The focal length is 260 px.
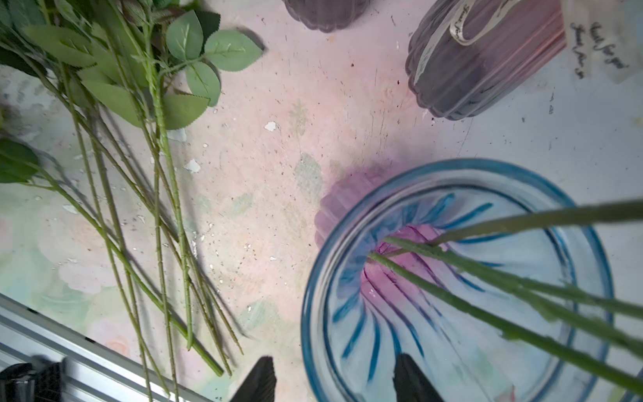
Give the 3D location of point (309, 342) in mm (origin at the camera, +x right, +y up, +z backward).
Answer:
(-3, -42, -81)

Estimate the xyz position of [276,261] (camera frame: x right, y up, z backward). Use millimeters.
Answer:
(-51, -67, -303)

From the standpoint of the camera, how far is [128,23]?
0.257 metres

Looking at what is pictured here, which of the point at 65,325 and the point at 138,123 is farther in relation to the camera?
the point at 65,325

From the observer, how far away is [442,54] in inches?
8.14

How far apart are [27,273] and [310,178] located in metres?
0.333

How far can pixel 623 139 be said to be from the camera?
29.4cm

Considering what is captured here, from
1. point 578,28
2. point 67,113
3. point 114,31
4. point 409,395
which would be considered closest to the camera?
point 409,395

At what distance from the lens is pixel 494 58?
0.612 feet

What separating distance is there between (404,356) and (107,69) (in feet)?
1.046

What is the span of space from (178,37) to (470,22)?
9.65 inches

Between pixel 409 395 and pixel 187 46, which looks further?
pixel 187 46

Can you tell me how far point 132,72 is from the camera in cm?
26.3

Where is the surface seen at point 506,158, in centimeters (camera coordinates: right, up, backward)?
(21.1, 4.5, -29.6)

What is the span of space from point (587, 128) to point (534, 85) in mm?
79

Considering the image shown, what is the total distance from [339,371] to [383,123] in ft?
0.835

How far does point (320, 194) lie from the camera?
11.77 inches

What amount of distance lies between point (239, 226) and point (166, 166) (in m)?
0.100

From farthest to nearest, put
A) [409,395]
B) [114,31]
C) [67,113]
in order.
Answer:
[67,113]
[114,31]
[409,395]

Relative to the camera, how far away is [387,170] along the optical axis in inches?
11.69

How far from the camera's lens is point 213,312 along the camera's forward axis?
1.005ft

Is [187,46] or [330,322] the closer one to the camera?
[330,322]

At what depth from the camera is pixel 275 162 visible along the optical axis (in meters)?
0.297
